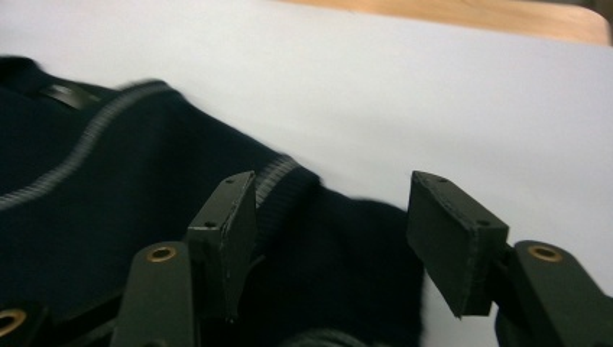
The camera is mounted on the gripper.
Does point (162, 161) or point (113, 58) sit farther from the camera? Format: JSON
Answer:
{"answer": "point (113, 58)"}
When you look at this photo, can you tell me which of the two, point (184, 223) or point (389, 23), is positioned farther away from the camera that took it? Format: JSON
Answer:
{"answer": "point (389, 23)"}
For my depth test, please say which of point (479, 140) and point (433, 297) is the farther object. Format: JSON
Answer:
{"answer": "point (479, 140)"}
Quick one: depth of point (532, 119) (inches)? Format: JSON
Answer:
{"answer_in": 6.9}
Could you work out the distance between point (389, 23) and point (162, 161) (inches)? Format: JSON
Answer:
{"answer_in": 7.7}
